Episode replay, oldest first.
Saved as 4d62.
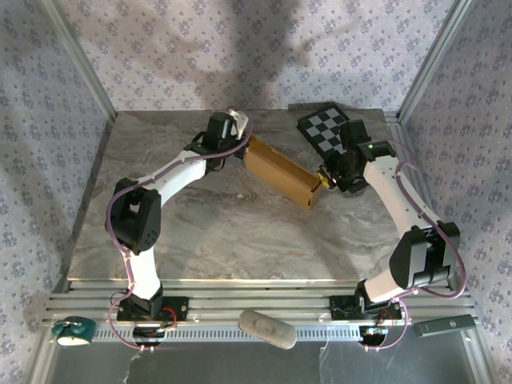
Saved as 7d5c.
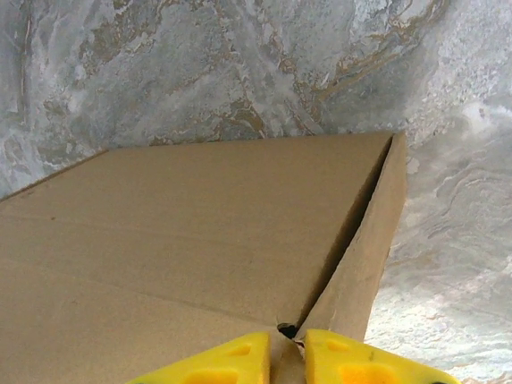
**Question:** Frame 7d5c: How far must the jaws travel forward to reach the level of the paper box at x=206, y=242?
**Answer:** It's 5.9cm.

